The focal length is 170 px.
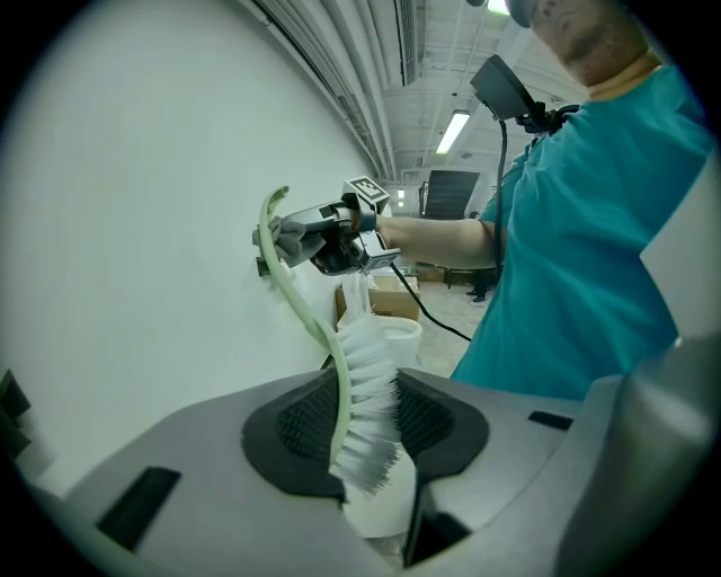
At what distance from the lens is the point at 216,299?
0.549 metres

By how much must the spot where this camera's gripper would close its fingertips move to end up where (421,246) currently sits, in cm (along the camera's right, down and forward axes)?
(10.1, -12.6, 18.1)

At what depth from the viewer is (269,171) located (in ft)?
2.458

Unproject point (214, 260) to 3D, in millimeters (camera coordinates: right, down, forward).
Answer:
(-564, -100, 535)

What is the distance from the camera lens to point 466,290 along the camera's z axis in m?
3.468

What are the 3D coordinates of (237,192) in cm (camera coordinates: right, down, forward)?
(-53.7, -41.1, 58.7)

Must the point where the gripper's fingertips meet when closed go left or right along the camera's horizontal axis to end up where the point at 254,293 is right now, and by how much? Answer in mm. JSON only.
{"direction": "left", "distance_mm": 521}

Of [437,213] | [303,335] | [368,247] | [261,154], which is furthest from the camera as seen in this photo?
[437,213]

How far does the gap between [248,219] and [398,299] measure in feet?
4.318

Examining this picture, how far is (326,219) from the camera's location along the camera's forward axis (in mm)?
233

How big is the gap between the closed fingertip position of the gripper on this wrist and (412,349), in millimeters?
1393

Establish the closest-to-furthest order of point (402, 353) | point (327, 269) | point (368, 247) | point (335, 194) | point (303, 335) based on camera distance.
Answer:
point (368, 247) < point (327, 269) < point (303, 335) < point (402, 353) < point (335, 194)

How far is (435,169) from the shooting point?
349.6 centimetres

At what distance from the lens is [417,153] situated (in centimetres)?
290.6

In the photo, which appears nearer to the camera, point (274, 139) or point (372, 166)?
point (274, 139)

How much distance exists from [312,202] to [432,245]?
1.193 meters

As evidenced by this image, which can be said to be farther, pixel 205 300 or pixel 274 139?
pixel 274 139

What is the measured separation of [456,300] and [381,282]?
201.0 cm

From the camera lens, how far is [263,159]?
0.682 meters

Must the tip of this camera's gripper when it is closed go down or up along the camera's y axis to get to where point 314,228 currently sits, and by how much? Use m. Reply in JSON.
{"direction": "up", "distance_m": 0.137}

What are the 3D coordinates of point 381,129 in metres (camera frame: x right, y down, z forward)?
(0.272, -2.143, 1.814)

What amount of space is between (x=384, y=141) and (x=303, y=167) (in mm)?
1981

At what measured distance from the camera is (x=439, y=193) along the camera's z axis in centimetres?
409.9

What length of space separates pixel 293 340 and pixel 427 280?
3703 mm

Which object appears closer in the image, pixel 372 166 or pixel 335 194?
pixel 335 194

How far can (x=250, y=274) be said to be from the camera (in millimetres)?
717

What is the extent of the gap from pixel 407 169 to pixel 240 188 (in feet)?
13.434
